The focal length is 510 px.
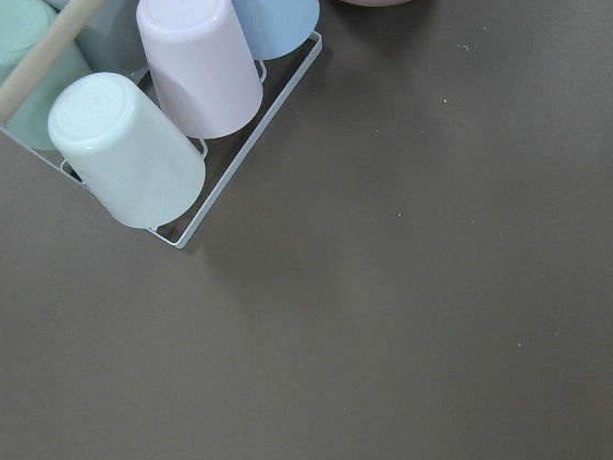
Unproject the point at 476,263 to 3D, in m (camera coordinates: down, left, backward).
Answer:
(0.027, -0.138, -0.411)

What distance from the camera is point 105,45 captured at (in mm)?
346

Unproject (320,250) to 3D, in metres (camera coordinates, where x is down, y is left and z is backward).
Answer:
(0.017, -0.012, -0.424)

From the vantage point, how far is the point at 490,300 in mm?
402

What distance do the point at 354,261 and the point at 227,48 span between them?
195mm

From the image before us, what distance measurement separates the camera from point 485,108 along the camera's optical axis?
17.41 inches

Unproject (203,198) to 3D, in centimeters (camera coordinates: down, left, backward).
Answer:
(-2.7, 9.0, -44.2)

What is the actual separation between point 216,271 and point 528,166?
27.8cm

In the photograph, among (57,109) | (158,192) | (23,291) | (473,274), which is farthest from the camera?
(23,291)

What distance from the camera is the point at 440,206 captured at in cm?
42.5

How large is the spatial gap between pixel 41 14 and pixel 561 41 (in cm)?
41.2

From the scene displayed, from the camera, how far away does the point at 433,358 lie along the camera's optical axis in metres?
0.394

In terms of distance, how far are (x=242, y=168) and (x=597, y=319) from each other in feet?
1.032

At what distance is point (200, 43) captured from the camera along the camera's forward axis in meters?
0.299

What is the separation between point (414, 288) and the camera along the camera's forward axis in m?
0.410

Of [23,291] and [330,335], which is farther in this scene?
[23,291]

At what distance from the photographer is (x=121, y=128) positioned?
283mm

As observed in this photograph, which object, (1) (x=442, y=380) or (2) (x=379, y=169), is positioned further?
(2) (x=379, y=169)

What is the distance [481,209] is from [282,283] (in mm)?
177

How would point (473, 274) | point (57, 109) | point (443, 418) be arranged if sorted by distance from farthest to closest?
point (473, 274), point (443, 418), point (57, 109)

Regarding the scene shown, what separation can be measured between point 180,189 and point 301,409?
0.634 feet

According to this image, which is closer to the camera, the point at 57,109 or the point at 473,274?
the point at 57,109

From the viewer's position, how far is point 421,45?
18.17 inches
